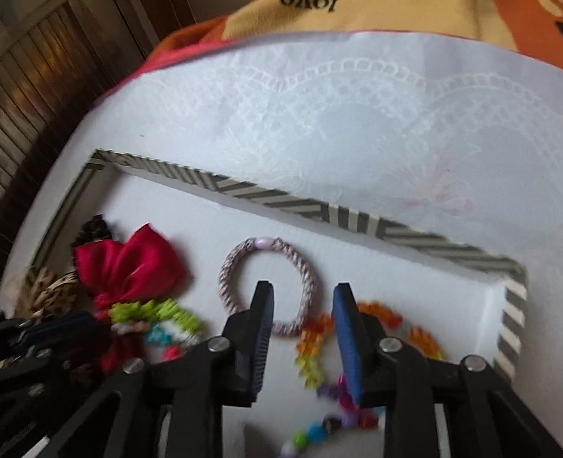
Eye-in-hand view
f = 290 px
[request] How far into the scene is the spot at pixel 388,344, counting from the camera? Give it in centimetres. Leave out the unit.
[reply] 7.7
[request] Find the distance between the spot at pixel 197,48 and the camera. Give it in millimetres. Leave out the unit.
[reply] 223
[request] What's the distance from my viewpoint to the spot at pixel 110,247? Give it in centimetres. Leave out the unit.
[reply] 17.4
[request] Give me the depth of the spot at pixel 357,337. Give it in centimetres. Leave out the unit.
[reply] 8.4
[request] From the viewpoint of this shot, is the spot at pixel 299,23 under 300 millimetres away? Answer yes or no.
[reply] yes
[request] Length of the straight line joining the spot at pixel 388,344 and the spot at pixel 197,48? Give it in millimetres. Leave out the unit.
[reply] 277
